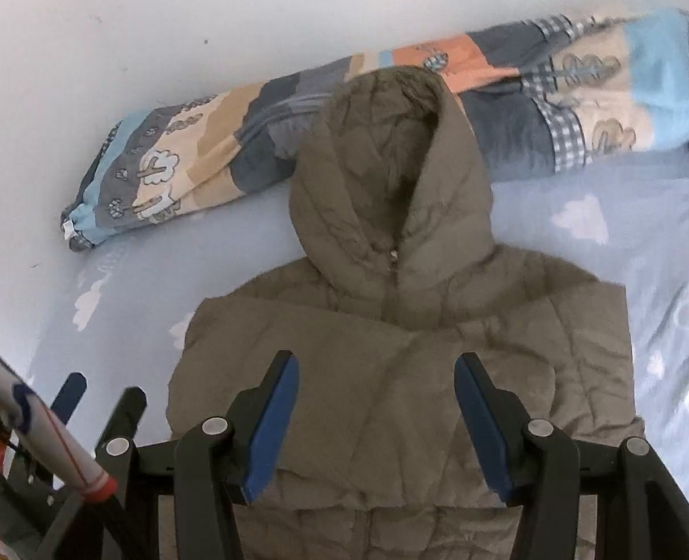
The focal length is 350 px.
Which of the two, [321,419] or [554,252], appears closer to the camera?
[321,419]

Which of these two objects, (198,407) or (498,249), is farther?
(498,249)

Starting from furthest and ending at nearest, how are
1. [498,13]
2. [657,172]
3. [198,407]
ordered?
[498,13] → [657,172] → [198,407]

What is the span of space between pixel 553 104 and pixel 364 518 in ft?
1.97

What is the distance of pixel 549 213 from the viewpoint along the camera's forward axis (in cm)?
43.3

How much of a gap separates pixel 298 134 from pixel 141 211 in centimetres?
41.3

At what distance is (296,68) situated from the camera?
0.88 meters

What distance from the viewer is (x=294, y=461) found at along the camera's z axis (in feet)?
0.91

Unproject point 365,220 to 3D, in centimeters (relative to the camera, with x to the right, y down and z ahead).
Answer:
(2.8, -8.0, 46.7)

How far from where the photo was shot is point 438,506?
24.4cm

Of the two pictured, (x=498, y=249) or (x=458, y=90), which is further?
(x=458, y=90)

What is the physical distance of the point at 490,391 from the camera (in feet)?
0.29

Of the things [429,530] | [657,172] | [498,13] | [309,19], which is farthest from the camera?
[309,19]

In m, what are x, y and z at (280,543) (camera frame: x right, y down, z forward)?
(-0.067, 0.249, 0.257)

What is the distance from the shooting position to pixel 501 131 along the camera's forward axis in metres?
0.44

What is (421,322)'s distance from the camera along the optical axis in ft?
1.20

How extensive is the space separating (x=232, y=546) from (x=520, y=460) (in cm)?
6.3

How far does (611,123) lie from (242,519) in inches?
27.74

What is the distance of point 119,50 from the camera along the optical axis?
826 mm

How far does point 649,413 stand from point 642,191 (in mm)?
355

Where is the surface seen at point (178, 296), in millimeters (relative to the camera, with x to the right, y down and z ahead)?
(-291, 31, 561)

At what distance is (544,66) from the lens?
1.464 ft

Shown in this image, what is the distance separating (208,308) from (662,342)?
56.0 centimetres
